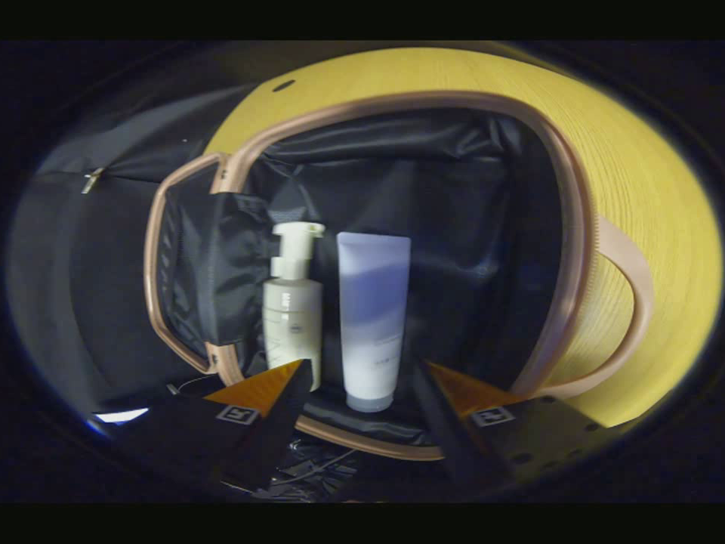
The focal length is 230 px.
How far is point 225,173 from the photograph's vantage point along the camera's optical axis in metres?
0.152

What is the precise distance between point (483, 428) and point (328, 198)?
0.617 ft

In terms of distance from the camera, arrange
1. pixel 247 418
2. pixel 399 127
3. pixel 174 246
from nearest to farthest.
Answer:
1. pixel 247 418
2. pixel 399 127
3. pixel 174 246

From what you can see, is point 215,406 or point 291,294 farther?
point 291,294

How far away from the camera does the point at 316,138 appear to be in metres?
0.158

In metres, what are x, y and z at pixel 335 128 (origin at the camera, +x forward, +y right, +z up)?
(0.149, -0.021, 0.135)

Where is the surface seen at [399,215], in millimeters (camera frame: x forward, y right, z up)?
(154, 25, 45)

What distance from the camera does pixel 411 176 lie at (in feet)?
0.492

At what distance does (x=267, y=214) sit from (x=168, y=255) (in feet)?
0.575

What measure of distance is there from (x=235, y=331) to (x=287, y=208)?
128 millimetres

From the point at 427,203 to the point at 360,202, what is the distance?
0.048 m

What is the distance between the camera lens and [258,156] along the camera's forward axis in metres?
0.162

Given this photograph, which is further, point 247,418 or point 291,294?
point 291,294

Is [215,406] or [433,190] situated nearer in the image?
[215,406]

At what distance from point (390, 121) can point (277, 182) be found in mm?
113

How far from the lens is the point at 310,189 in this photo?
0.568ft

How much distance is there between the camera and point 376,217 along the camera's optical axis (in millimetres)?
158

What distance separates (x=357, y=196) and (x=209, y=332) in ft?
0.577

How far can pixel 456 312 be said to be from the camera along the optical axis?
14.6 cm

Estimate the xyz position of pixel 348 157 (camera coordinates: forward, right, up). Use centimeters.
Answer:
(16.2, -1.1, 10.6)

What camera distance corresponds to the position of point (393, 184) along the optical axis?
0.153 m

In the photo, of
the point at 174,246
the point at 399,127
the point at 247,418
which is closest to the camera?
the point at 247,418

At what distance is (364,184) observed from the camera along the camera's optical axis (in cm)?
16.0
